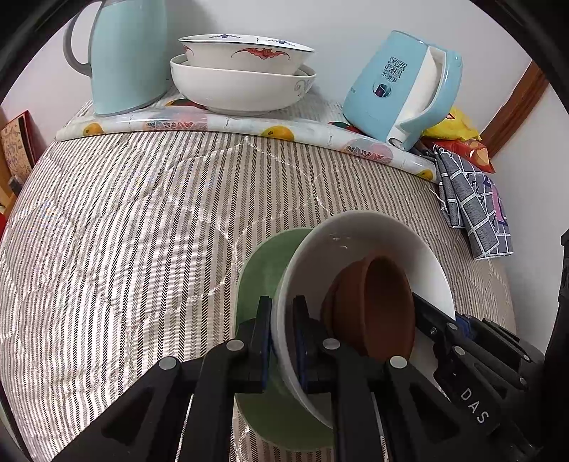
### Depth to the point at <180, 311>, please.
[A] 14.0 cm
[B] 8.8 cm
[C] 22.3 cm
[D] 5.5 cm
A

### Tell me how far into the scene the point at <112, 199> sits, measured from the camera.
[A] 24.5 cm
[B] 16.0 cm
B

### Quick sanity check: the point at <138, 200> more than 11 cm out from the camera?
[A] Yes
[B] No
A

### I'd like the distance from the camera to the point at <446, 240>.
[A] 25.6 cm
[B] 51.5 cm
A

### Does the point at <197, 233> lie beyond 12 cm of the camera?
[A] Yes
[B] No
A

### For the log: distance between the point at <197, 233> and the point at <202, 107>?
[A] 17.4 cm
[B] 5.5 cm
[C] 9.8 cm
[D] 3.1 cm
A

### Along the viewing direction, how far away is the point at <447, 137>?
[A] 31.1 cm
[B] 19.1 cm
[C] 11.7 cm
A

